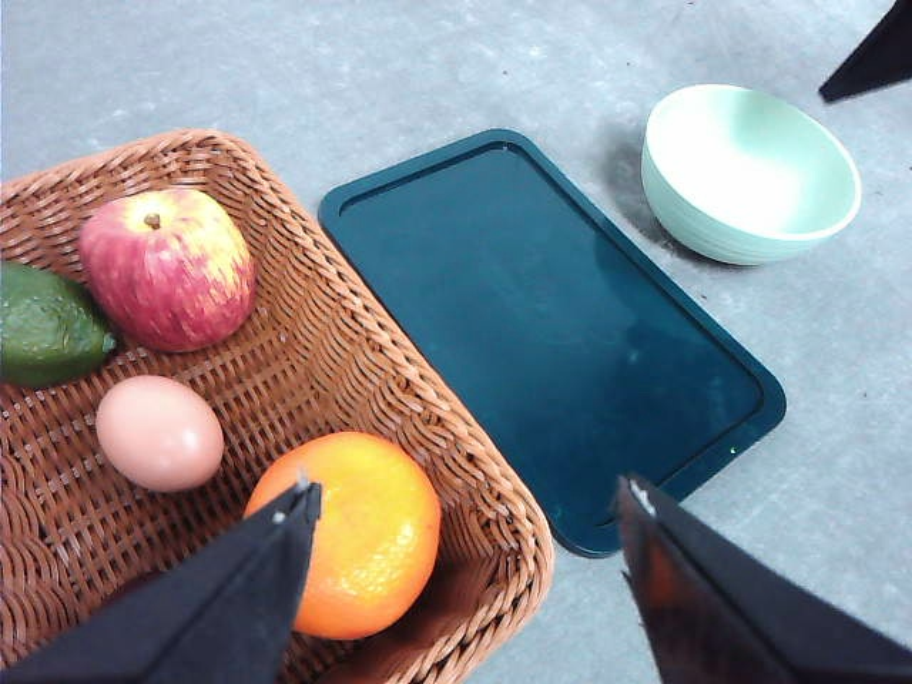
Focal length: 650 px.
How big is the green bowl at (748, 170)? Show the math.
True size ~ 13.9 cm
Edges: (641, 175), (858, 175)
Size in the image = 858 - 641 = 217 px
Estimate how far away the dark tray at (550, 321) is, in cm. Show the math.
True size ~ 27.2 cm
Edges: (435, 150), (691, 492)
Size in the image = sqrt((691 - 435)**2 + (492 - 150)**2) = 427 px
Depth = focal length * true size / size in the image = 650 * 27.2 / 427 = 41.4 cm
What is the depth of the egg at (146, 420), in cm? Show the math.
True size ~ 5.6 cm
Edges: (112, 387), (205, 479)
Size in the image = sqrt((205 - 112)**2 + (479 - 387)**2) = 131 px
Depth = focal length * true size / size in the image = 650 * 5.6 / 131 = 27.8 cm
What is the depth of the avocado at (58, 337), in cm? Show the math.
True size ~ 5.0 cm
Edges: (58, 274), (58, 384)
Size in the image = 384 - 274 = 110 px
Depth = focal length * true size / size in the image = 650 * 5.0 / 110 = 29.5 cm
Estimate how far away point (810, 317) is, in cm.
41.8
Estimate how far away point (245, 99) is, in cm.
45.8
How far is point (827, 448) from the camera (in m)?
0.365
